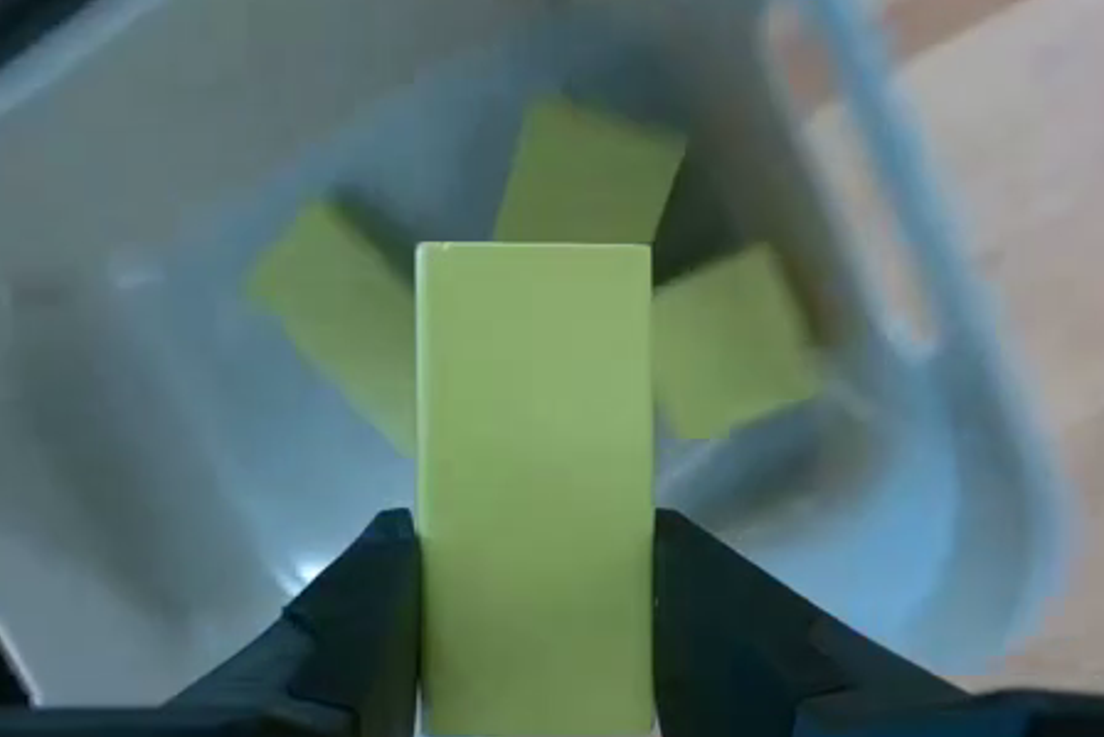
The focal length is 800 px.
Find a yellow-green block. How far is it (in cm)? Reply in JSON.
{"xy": [533, 311], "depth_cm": 9.8}
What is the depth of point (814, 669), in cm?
6.6
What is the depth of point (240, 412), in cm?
20.3
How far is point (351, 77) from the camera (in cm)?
17.1
